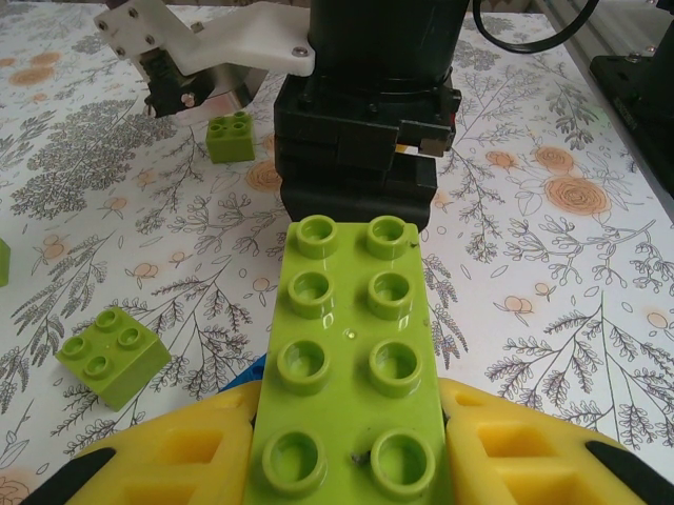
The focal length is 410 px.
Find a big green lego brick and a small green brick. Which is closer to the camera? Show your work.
Big green lego brick: at (350, 431), depth ≈ 6.6 cm
Small green brick: at (230, 144), depth ≈ 28.7 cm
Compare the depths: 6.6 < 28.7
Closer to the camera: big green lego brick
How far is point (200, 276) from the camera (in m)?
0.227
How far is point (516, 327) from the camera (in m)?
0.201
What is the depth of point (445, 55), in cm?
14.4
